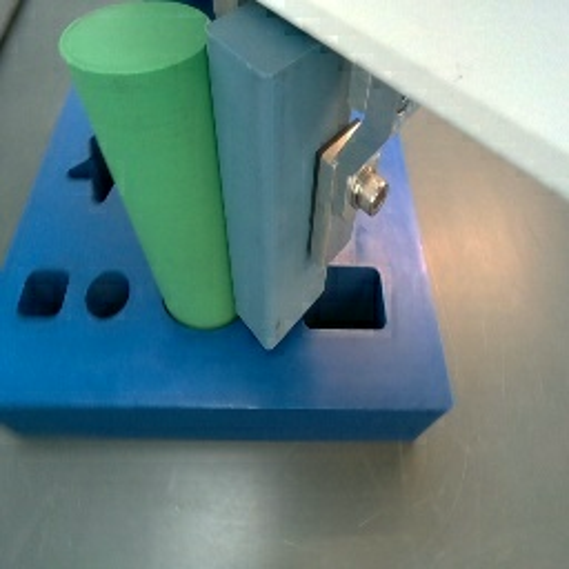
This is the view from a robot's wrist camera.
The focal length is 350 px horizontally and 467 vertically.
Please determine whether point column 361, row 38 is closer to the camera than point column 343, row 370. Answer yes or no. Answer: yes
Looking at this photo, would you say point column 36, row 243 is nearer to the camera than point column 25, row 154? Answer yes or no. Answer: yes
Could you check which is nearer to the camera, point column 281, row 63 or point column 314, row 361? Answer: Point column 281, row 63, by the look of it.
